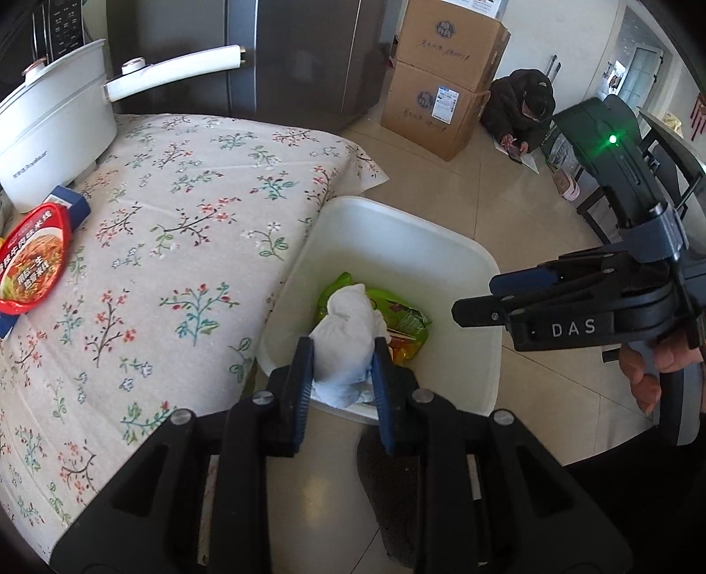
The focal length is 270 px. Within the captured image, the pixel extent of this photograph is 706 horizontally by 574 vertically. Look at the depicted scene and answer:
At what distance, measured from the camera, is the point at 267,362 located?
0.19 metres

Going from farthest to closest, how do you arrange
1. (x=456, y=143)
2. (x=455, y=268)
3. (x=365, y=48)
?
(x=456, y=143)
(x=365, y=48)
(x=455, y=268)

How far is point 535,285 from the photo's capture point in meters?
0.16

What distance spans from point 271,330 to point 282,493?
333 millimetres

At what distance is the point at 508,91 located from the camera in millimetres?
1034

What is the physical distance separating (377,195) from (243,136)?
0.50m

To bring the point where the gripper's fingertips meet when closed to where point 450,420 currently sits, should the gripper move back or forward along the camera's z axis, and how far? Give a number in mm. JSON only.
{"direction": "back", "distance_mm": 66}

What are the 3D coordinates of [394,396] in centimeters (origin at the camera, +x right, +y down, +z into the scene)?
(1.7, 3.7, 7.9)

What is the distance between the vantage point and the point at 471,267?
313 mm

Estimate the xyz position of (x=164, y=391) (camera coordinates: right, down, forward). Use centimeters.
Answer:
(-10.4, 6.7, 12.5)

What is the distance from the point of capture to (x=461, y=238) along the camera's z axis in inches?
11.88

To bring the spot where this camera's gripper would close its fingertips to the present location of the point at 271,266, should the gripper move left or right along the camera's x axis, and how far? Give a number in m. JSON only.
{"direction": "left", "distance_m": 0.048}

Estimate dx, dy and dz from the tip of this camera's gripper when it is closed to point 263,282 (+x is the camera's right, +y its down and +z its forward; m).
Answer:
(-0.051, -0.032, 0.045)

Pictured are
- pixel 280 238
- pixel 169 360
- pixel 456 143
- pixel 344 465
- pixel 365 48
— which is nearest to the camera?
pixel 169 360

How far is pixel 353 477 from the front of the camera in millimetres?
359

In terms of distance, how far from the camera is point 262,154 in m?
0.26

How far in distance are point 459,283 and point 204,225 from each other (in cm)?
30.8

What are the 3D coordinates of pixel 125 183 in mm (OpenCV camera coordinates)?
(-241, -106, 218)

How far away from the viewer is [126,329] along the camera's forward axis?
0.459 ft

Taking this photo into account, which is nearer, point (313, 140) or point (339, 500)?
point (313, 140)

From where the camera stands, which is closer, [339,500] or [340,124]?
[339,500]

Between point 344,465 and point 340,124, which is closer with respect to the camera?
point 344,465

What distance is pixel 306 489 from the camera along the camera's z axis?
1.106ft

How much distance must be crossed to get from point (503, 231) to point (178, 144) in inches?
34.15

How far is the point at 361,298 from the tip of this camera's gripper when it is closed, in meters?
0.03

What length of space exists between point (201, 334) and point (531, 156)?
5.958 ft

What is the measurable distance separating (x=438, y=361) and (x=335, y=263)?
0.667 feet
